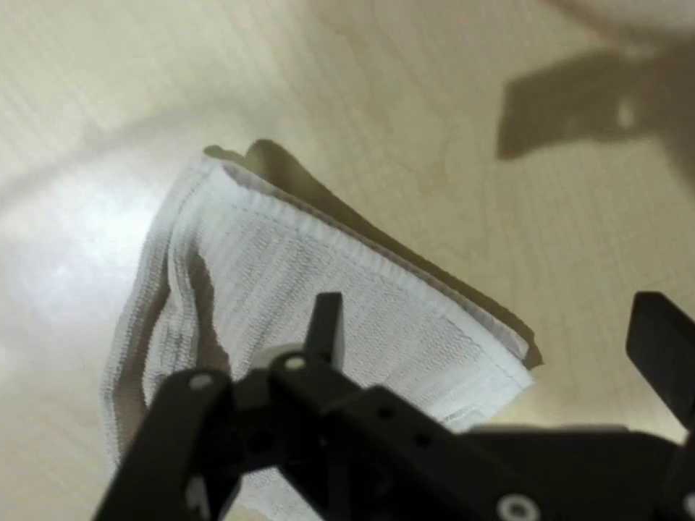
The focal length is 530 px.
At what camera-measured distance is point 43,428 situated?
1.115 ft

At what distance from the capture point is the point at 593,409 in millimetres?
321

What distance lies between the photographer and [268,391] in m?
0.113

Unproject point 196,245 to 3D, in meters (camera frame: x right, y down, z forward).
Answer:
(-0.077, -0.008, 0.279)

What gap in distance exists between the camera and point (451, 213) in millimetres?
288

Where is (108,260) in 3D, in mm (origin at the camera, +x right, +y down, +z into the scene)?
(-130, 0, 304)

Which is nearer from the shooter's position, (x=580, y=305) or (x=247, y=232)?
(x=247, y=232)

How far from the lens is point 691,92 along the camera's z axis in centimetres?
26.4

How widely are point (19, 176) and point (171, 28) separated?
0.113 metres

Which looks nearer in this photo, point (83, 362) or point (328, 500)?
point (328, 500)

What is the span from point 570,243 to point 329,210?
13.7 cm

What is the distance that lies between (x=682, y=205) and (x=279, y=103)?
226 mm

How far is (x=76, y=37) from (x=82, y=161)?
0.060 m

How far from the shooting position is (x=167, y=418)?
9.9 centimetres

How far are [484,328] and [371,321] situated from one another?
62 mm

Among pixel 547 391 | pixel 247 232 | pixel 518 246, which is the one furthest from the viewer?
pixel 547 391

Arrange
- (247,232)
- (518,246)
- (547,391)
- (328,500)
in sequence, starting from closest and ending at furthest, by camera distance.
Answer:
(328,500) → (247,232) → (518,246) → (547,391)

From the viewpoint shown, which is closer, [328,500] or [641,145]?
[328,500]

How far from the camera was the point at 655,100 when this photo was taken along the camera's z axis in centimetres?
26.6

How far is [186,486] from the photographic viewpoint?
84mm

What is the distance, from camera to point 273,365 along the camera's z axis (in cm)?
11.5

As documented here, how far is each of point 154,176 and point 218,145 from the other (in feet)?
0.126

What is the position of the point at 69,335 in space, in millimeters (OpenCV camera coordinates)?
(-159, 43, 319)
